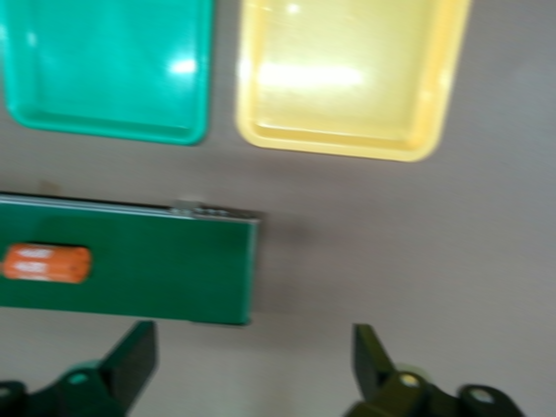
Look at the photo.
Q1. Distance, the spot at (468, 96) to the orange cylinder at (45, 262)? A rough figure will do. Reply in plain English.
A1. Approximately 573 mm.

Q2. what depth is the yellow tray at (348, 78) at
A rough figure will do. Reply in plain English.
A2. About 440 mm.

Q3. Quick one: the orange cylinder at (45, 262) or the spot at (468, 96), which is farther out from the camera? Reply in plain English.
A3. Looks like the spot at (468, 96).

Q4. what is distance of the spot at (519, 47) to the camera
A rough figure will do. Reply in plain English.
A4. Looks like 432 mm.

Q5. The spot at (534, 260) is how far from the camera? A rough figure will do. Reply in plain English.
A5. That's 518 mm.

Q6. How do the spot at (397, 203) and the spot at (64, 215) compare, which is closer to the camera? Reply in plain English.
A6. Looks like the spot at (64, 215).

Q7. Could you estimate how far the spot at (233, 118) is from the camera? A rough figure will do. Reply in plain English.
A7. The depth is 453 mm.

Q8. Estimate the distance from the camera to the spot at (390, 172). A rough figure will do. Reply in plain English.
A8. It's 476 mm away.

